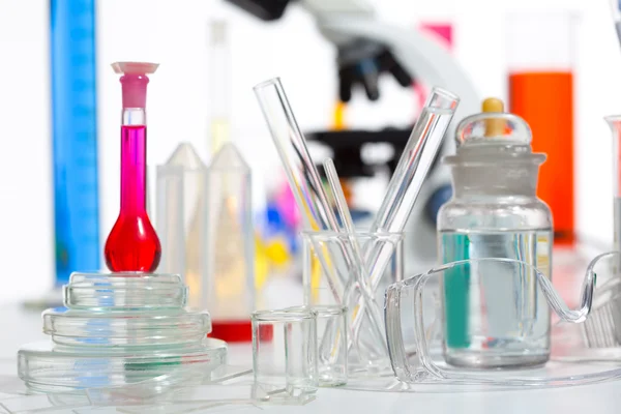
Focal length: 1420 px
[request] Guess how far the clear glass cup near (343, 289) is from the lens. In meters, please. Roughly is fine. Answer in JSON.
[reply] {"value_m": 0.70}
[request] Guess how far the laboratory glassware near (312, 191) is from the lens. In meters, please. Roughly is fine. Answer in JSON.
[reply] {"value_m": 0.72}
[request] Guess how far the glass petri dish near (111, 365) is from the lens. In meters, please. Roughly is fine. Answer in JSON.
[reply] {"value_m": 0.65}
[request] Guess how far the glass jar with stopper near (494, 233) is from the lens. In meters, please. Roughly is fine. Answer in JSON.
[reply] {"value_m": 0.70}
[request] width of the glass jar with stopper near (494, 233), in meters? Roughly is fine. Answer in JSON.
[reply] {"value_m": 0.06}
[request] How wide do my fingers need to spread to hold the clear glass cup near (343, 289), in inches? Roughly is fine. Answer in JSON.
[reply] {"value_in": 2}
